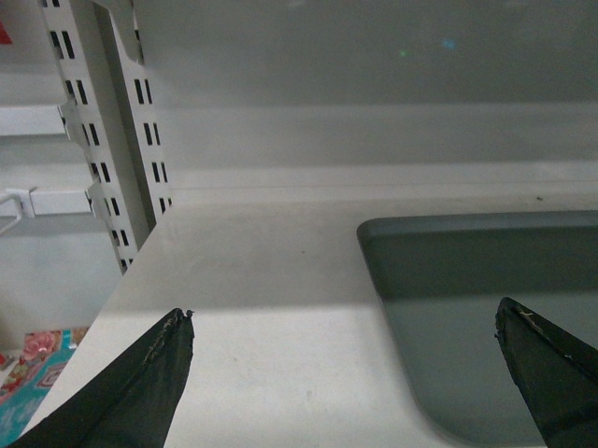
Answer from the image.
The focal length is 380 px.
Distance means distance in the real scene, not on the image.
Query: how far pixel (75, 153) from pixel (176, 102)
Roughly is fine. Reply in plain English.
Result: I get 14 cm.
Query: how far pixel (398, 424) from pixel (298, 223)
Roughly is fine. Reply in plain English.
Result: I get 26 cm.
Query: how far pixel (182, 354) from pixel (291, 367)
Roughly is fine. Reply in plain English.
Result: I get 18 cm.
